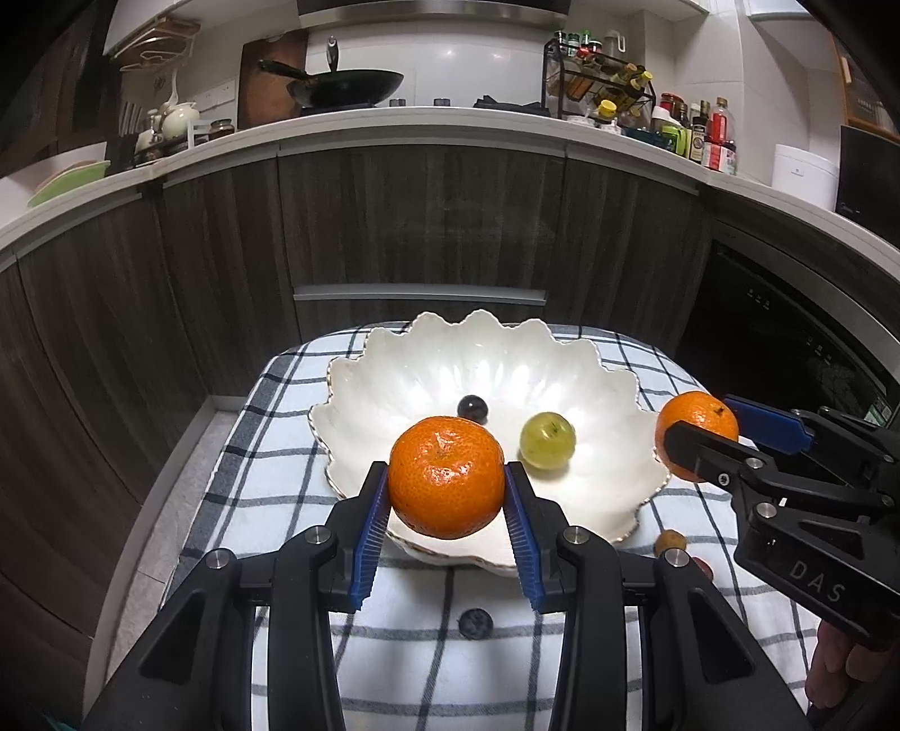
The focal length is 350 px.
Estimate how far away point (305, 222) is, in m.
0.65
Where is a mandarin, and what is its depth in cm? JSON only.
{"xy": [446, 475], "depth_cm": 10.5}
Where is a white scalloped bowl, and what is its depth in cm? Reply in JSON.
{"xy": [393, 388], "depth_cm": 33.7}
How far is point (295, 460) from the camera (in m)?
0.28
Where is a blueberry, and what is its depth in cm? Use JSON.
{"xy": [476, 625], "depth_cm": 17.5}
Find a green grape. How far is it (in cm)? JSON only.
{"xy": [546, 440], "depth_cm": 26.1}
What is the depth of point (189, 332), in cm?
79.0
